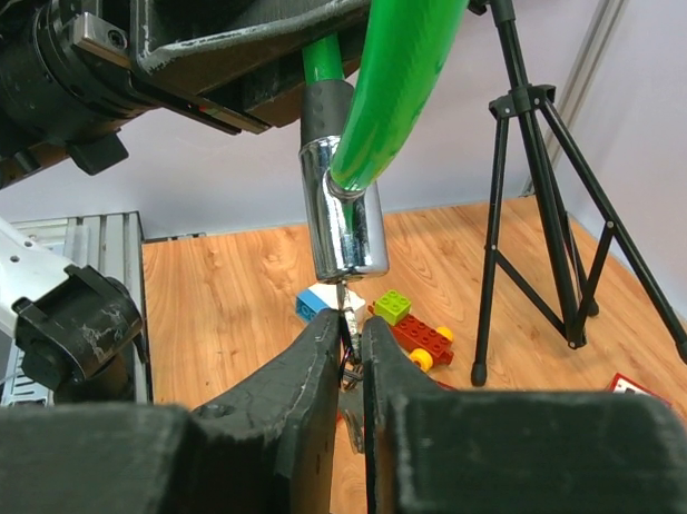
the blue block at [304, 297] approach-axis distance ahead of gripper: 25.5 cm
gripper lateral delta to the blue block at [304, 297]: left by 7.4 cm
